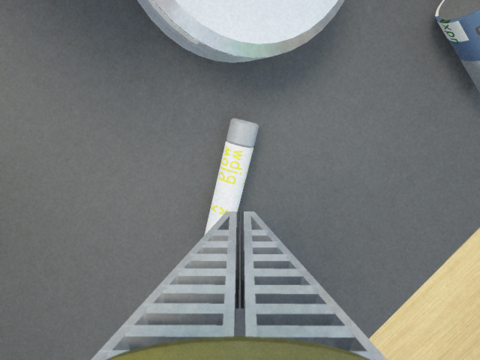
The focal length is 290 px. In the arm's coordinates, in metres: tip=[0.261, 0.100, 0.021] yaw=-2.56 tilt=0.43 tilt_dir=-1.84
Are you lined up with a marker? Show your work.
Marker: pixel (232, 169)
Going straight down, the gripper lands at: (224, 204)
Error right in the image ≈ 0.004 m
Error up in the image ≈ 0.017 m
Image right, in the arm's axes = (cos(yaw), sin(yaw)) = (cos(-2.56), sin(-2.56)) = (-0.836, -0.549)
Image up, in the arm's axes = (-sin(yaw), cos(yaw)) = (0.549, -0.836)
Move = error right × image right + error up × image up = 0.004 × (-0.836, -0.549) + 0.017 × (0.549, -0.836) = (0.006, -0.016) m
New position = tip + move = (0.261, 0.100) + (0.006, -0.016) = (0.267, 0.084) m
Length of the move = √(0.006² + (-0.016)²) = 0.017 m
Lined up (within 0.02 m)? 0.017 < 0.02, so yes
